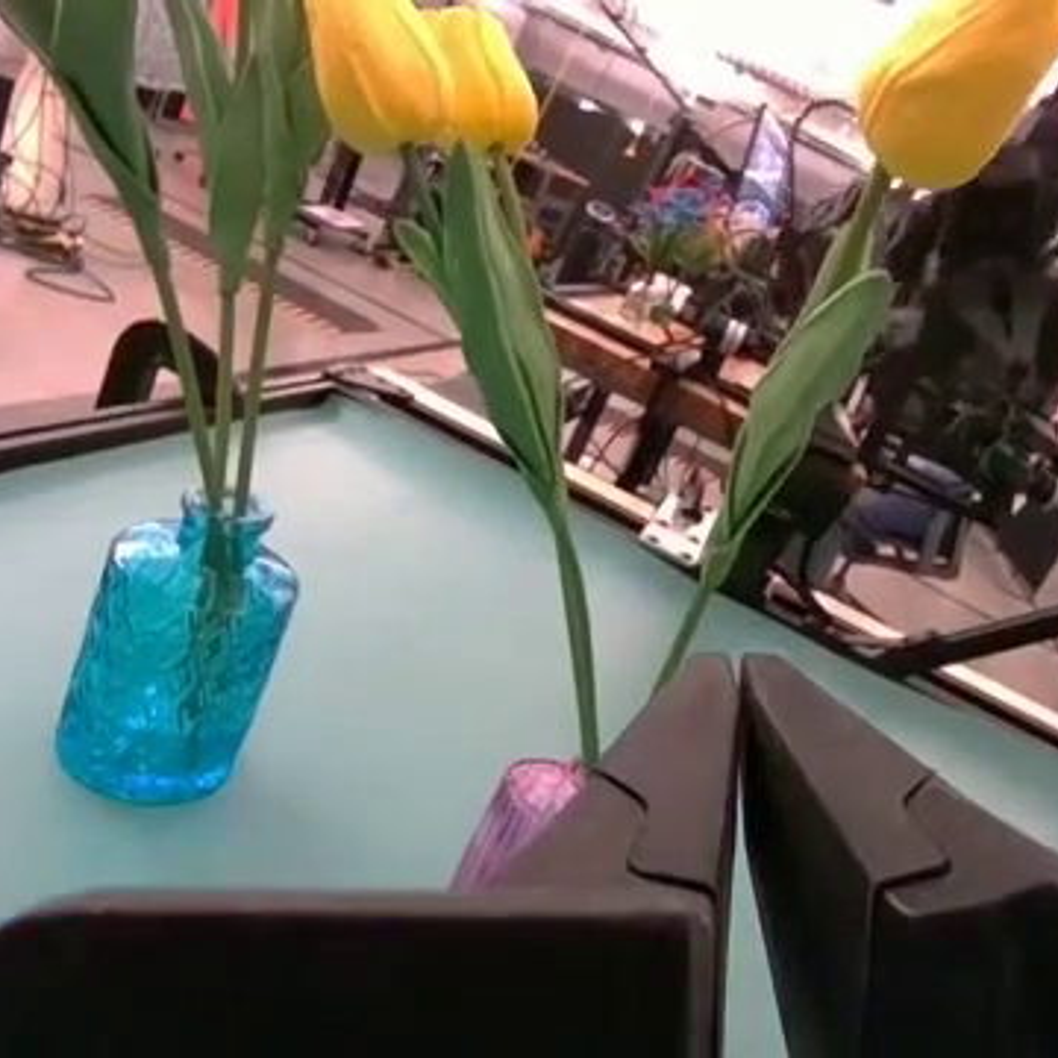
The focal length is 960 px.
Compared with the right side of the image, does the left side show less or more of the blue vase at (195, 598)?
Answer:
more
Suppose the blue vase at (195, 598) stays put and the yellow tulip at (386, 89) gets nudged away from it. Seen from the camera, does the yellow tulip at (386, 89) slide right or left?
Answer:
right
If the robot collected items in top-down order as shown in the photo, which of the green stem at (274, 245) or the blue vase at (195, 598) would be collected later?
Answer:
the blue vase
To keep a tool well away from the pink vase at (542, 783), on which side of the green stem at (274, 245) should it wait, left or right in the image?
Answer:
left
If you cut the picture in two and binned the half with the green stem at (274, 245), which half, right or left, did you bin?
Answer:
left
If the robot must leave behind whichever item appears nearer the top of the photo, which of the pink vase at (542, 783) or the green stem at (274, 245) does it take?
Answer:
the pink vase
